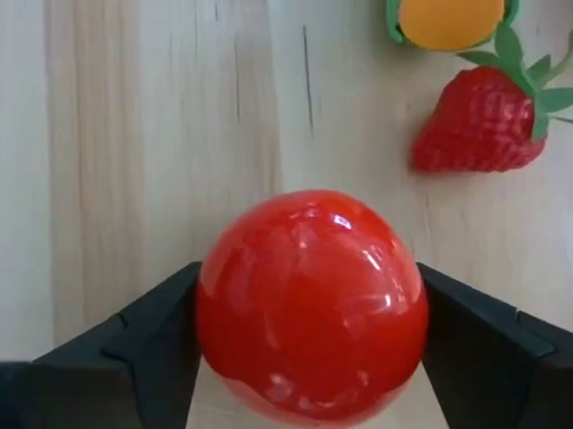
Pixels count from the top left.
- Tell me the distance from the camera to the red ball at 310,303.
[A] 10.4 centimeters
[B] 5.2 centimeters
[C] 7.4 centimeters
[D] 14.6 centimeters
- C
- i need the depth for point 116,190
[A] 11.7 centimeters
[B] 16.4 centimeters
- A
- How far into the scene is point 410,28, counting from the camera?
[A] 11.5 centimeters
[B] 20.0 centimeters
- A
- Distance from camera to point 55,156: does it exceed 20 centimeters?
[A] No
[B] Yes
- A
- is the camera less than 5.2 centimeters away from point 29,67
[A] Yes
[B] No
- B
